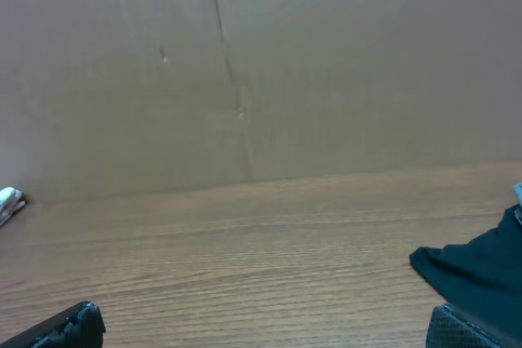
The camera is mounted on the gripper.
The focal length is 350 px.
### Euclidean distance, fingertips → the black garment at (495, 276)? Give it in cm. Format: JSON
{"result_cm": 33.5}

